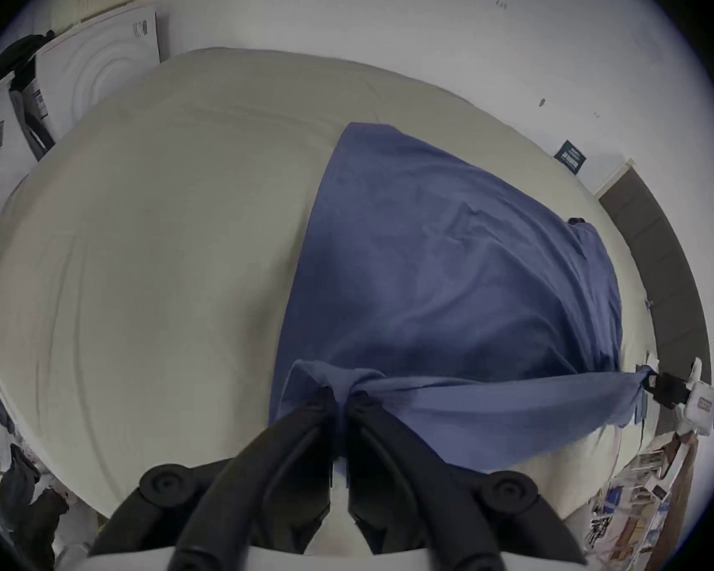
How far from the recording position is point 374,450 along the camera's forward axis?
0.216 feet

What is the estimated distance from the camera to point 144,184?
0.609ft

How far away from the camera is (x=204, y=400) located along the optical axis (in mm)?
131

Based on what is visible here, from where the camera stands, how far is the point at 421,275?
0.666ft

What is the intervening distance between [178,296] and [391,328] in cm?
17.2

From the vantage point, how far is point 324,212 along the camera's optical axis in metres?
0.21

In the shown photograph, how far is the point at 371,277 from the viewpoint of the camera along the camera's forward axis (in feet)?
0.63

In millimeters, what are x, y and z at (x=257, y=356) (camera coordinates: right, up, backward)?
(-70, -51, -154)

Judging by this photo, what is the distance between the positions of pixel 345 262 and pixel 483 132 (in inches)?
23.77

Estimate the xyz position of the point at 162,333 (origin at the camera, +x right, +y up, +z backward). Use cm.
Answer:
(-14.8, -3.6, -14.0)

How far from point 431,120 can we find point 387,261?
1.367ft

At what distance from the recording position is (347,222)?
0.21 meters

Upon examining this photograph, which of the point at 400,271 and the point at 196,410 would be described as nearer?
the point at 196,410

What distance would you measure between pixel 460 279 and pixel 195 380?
0.23m

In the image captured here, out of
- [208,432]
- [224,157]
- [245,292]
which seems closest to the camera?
[208,432]

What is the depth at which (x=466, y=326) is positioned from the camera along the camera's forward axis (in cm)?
19.8

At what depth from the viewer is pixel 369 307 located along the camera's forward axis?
0.602 feet

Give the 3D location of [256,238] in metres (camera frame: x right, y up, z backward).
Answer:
(-0.086, 0.041, -0.191)

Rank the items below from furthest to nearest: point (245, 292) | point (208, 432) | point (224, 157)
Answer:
point (224, 157), point (245, 292), point (208, 432)

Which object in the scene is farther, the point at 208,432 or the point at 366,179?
the point at 366,179

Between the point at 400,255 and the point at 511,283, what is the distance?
0.13 meters

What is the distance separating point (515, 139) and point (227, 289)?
93.6 cm

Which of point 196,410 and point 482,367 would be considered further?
point 482,367
